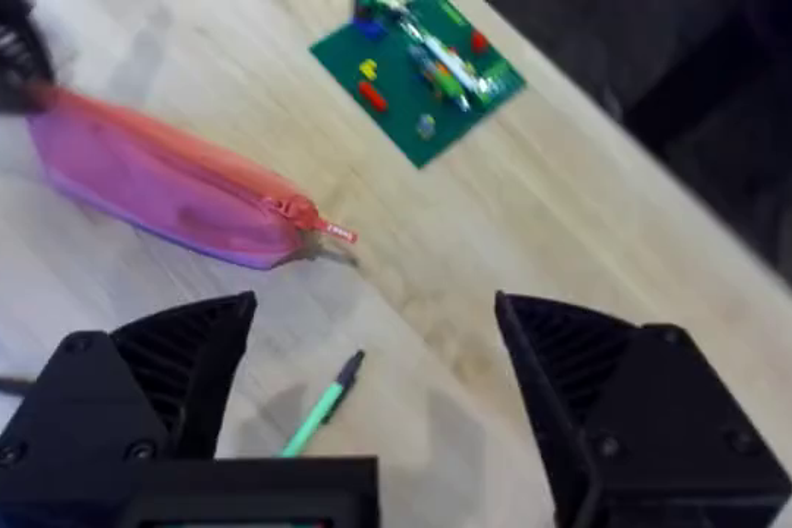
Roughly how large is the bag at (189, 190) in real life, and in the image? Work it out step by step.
True span: about 21.6 cm
Endpoints: (30, 124), (303, 238)
Span in pixels = sqrt((303 - 30)^2 + (238 - 124)^2) = 296 px
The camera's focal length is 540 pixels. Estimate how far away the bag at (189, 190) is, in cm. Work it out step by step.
Depth = focal length * true span / span in pixels = 540 * 21.6 / 296 = 39.4 cm
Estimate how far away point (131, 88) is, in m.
0.482
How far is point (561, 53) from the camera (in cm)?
172.4
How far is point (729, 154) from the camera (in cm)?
171.4
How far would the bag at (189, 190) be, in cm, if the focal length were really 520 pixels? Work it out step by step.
Depth = focal length * true span / span in pixels = 520 * 21.6 / 296 = 37.9 cm
